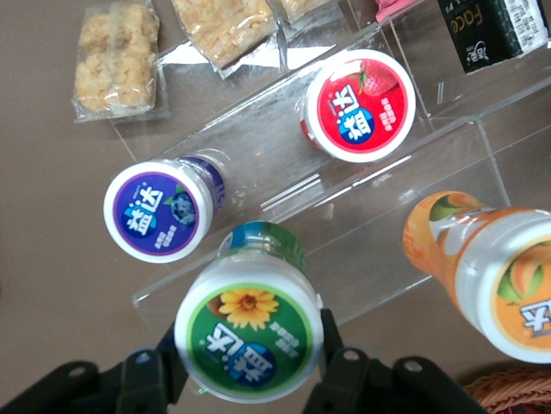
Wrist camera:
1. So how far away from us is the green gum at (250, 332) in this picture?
Depth: 4.6 in.
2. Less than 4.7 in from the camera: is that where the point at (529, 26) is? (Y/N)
N
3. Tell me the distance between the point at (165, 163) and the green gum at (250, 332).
They're about 3.9 in apart.
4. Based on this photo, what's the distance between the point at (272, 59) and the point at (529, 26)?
The distance is about 7.9 in.
